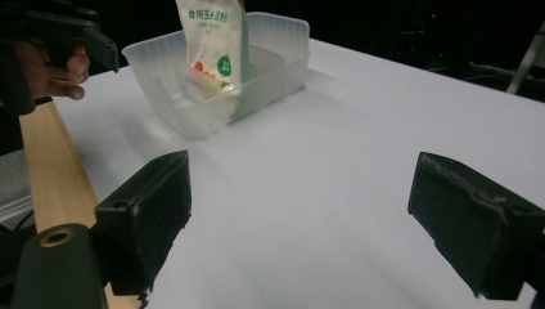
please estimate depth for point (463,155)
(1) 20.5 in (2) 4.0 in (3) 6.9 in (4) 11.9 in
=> (4)
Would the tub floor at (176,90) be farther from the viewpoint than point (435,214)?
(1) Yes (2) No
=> (1)
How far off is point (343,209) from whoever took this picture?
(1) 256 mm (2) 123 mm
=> (1)
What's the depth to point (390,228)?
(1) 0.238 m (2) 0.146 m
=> (1)
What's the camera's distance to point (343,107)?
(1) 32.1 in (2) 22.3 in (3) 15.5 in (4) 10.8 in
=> (3)
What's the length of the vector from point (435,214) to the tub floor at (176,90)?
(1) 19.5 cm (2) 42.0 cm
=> (2)
